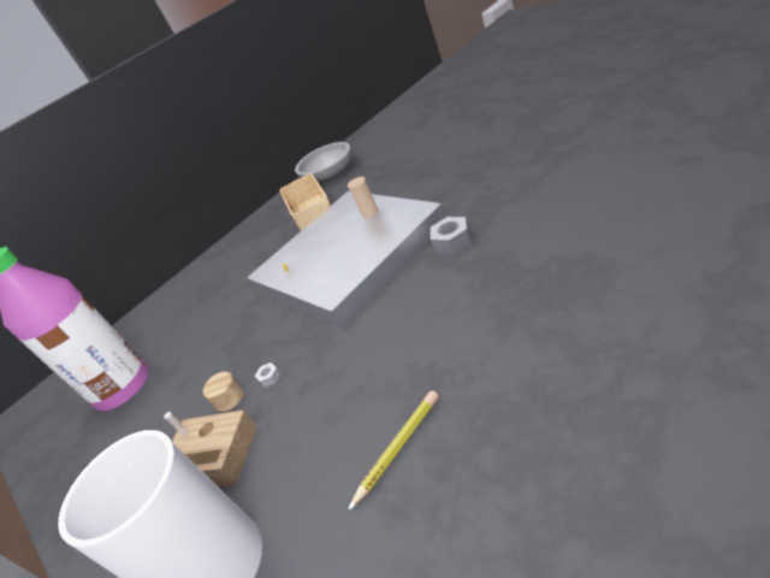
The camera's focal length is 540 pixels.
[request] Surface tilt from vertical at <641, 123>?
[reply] 90°
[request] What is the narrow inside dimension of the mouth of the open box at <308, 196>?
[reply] 4.8 cm
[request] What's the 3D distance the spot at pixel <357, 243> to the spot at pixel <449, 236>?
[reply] 10.9 cm
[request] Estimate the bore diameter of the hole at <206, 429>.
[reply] 1.5 cm
